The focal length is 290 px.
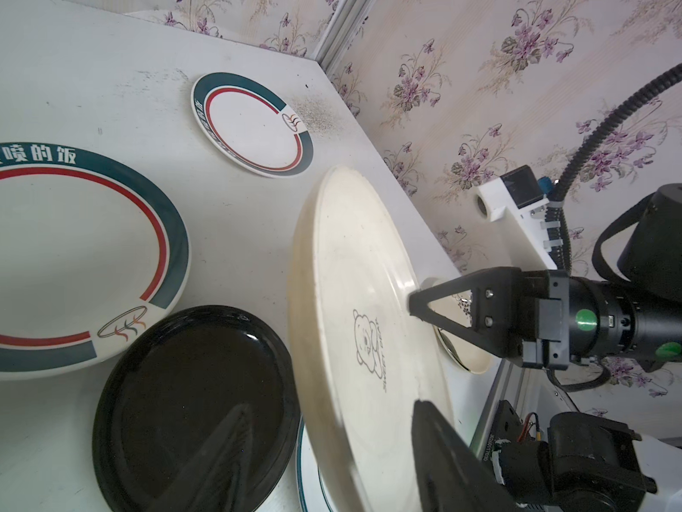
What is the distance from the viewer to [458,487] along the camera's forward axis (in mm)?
65

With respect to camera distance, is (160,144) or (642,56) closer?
(160,144)

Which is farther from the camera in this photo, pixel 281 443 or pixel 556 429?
pixel 556 429

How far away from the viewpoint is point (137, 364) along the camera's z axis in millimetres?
210

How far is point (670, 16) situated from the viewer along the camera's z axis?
412 mm

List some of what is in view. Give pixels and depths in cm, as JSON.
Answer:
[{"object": "black plate", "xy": [192, 401], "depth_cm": 23.0}]

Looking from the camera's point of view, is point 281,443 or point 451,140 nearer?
point 281,443

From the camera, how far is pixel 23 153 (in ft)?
0.742

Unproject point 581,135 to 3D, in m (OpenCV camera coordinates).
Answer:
(0.413, -0.192, 0.503)

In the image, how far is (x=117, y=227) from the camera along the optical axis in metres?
0.252

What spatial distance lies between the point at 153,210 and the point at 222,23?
16.59 inches

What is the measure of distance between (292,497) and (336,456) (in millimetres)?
207

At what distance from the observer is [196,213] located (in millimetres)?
310

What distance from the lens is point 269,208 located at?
37.5 centimetres

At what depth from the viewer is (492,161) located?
1.939ft

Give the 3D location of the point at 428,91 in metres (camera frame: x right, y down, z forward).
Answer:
(0.186, -0.329, 0.619)

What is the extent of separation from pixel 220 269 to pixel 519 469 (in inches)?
16.53

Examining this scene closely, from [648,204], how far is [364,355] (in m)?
0.219
